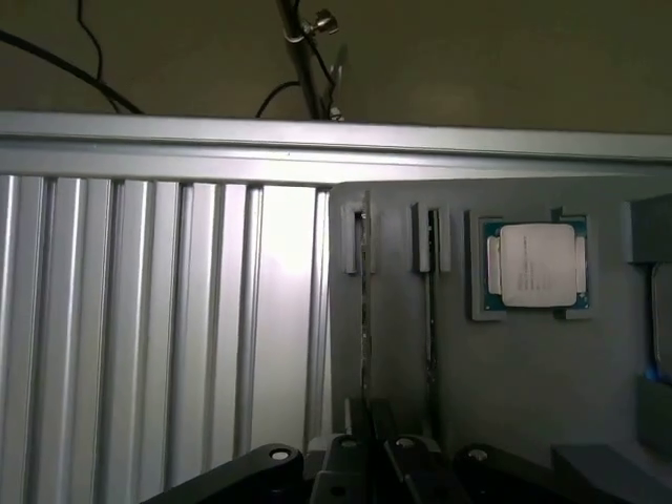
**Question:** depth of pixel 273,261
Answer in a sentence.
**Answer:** Pixel 273,261 sits 23.5 centimeters from the camera.

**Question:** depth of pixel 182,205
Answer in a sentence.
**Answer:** Pixel 182,205 appears at a camera distance of 23.9 centimeters.

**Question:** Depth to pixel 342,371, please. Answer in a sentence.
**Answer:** The distance between the camera and pixel 342,371 comes out to 22.3 centimeters.

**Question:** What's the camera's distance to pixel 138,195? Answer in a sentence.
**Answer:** From the lens, pixel 138,195 is about 23.8 centimeters away.

